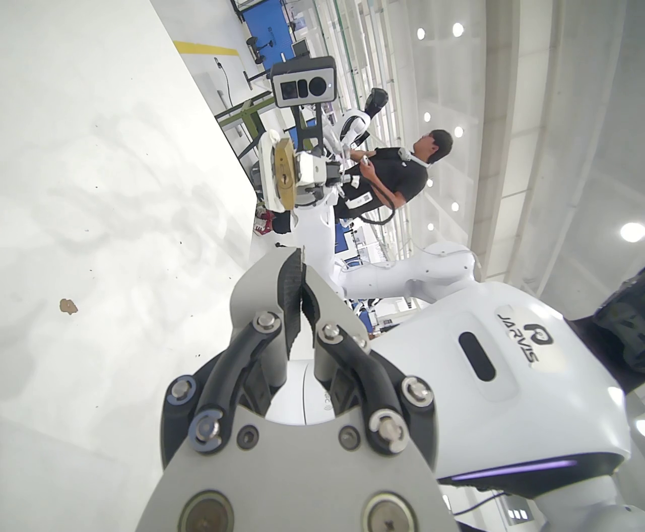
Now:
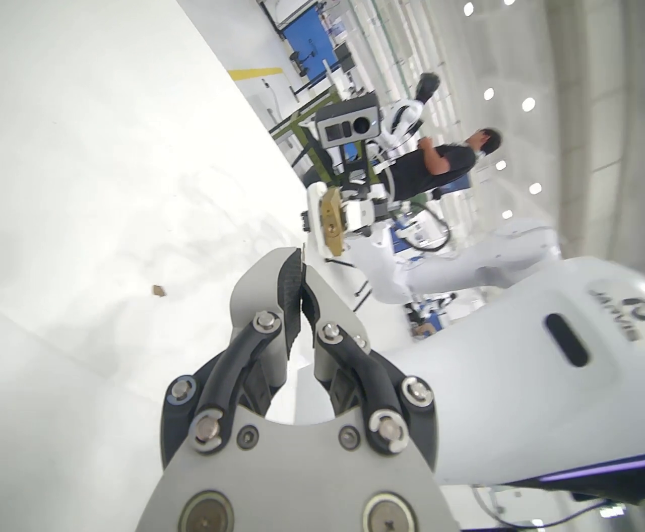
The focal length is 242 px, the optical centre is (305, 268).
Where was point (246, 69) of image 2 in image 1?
[197, 43]
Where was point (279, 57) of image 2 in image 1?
[235, 39]
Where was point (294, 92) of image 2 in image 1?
[248, 79]
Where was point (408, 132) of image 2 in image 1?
[355, 141]
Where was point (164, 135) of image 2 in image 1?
[89, 113]
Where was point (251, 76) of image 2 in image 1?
[202, 52]
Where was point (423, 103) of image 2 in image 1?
[371, 117]
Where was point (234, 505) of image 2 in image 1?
on the gripper
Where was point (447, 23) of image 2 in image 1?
[400, 43]
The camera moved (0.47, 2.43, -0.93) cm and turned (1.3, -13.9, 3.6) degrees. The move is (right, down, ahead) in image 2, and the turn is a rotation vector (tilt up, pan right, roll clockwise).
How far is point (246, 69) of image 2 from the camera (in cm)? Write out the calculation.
Match in image 1: (197, 43)
Lens distortion: too large to triangulate
Depth by eye ≈ 258.9 cm
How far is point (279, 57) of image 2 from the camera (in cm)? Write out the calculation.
Match in image 1: (235, 39)
Lens distortion: too large to triangulate
Depth by eye ≈ 399.2 cm
